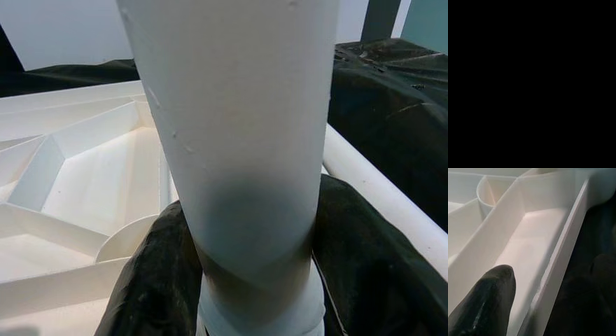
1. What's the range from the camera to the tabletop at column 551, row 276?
about 0.108 m
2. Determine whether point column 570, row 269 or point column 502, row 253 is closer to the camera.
point column 570, row 269
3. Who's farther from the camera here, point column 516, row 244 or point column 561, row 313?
point column 516, row 244
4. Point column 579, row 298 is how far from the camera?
about 0.125 m
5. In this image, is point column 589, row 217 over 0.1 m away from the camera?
yes
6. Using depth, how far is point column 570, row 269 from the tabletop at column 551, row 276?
about 0.037 m
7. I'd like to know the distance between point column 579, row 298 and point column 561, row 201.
about 0.086 m
